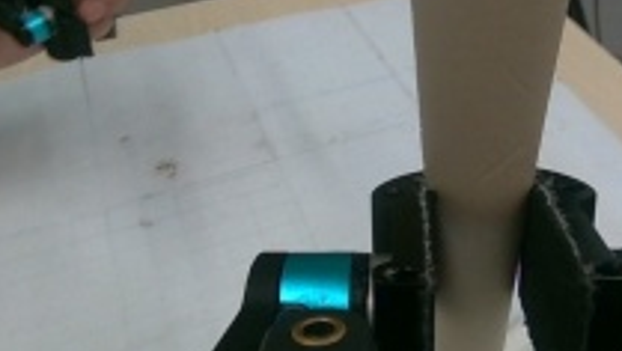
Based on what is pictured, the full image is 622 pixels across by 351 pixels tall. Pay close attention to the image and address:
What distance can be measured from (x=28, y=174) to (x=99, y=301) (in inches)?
5.85

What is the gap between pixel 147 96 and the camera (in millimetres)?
582

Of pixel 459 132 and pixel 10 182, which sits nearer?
pixel 459 132

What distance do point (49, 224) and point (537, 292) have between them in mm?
445

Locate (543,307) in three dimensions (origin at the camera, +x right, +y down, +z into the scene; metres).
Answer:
(0.033, 0.019, 0.087)

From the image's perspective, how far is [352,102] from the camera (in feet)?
1.808

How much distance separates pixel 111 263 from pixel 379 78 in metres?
0.270

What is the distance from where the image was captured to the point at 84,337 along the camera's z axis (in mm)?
408

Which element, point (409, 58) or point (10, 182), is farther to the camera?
point (409, 58)

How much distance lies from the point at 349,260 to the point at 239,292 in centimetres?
34.4

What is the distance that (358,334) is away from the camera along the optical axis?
0.067 m

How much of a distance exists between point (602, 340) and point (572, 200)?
0.078 feet

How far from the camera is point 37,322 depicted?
1.376 feet

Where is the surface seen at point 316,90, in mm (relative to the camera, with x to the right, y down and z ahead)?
(7, -73, 566)

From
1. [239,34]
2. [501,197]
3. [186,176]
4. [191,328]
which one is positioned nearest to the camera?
[501,197]

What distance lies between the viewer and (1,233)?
18.87 inches

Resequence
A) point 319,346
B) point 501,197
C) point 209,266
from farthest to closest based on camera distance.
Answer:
point 209,266 > point 501,197 > point 319,346

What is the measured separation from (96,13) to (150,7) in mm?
1655

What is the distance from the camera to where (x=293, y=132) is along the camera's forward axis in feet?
1.738

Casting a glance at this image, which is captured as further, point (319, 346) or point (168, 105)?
point (168, 105)

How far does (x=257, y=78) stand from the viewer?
58.8cm

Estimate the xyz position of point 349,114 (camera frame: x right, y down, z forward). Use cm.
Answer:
(3.4, -5.0, 54.0)

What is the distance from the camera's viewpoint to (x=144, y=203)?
0.486 m
